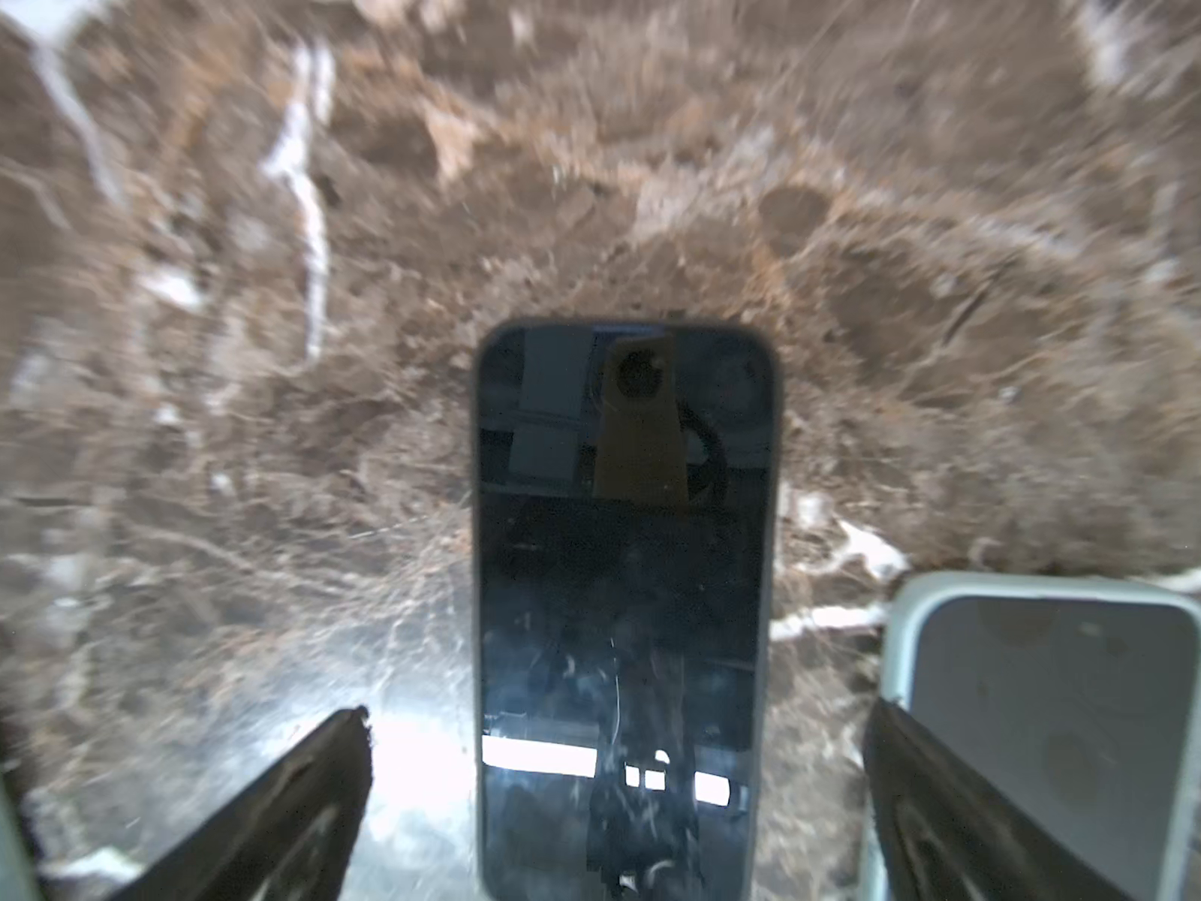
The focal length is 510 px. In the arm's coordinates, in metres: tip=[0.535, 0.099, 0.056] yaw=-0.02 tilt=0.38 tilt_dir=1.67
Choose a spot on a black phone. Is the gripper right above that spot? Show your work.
Black phone: pixel (621, 594)
Spot straight below the gripper: (617, 639)
Error right in the picture ≈ 0.001 m
Error up in the picture ≈ 0.012 m
Picture right, in the arm's axes = (cos(yaw), sin(yaw)) = (cos(-0.02), sin(-0.02)) = (1.000, -0.020)
Picture up, in the arm's axes = (-sin(yaw), cos(yaw)) = (0.020, 1.000)
Move = error right × picture right + error up × picture up = 0.001 × (1.000, -0.020) + 0.012 × (0.020, 1.000) = (0.001, 0.012) m
New position = tip + move = (0.535, 0.099) + (0.001, 0.012) = (0.536, 0.111) m
Distance to move = √(0.001² + 0.012²) = 0.012 m
Lined up (within 0.02 m)? 0.012 < 0.02, so yes
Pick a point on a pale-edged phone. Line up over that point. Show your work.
Pale-edged phone: pixel (1050, 703)
Spot straight below the gripper: (617, 639)
Error right in the picture ≈ 0.107 m
Error up in the picture ≈ -0.011 m
Picture right, in the arm's axes = (cos(yaw), sin(yaw)) = (cos(-0.02), sin(-0.02)) = (1.000, -0.020)
Picture up, in the arm's axes = (-sin(yaw), cos(yaw)) = (0.020, 1.000)
Move = error right × picture right + error up × picture up = 0.107 × (1.000, -0.020) + (-0.011) × (0.020, 1.000) = (0.107, -0.013) m
New position = tip + move = (0.535, 0.099) + (0.107, -0.013) = (0.642, 0.086) m
Distance to move = √(0.107² + (-0.013)²) = 0.108 m
Lined up before moving (within 0.02 m)? 0.108 ≥ 0.02, so no
